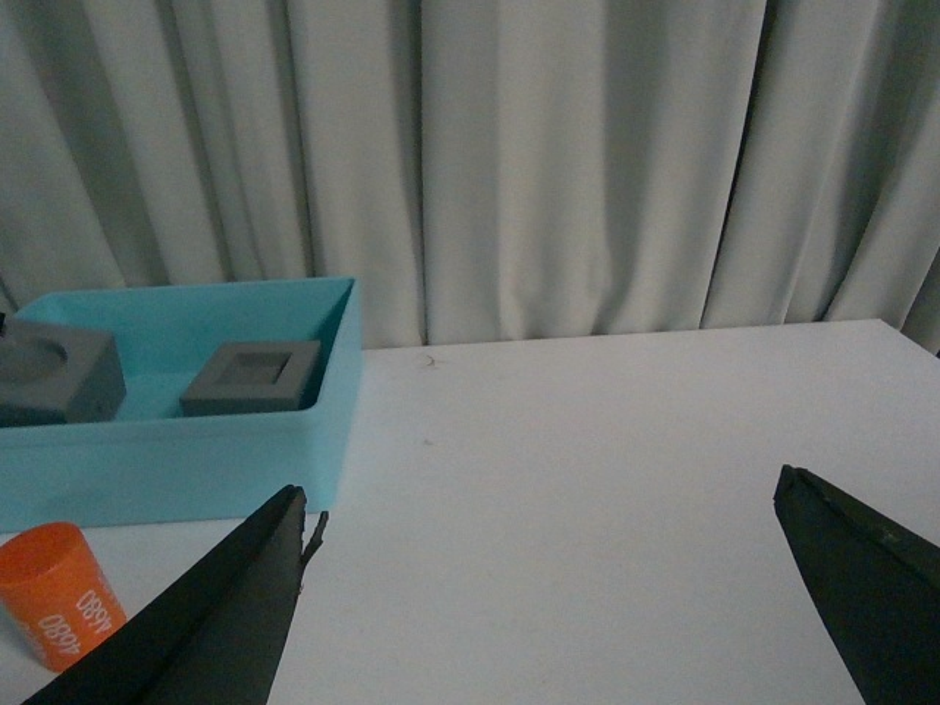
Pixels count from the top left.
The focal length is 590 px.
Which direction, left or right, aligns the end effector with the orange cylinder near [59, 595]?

left

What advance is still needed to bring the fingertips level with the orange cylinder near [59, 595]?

13.6 centimeters

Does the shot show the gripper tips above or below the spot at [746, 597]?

above

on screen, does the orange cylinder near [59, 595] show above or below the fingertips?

below

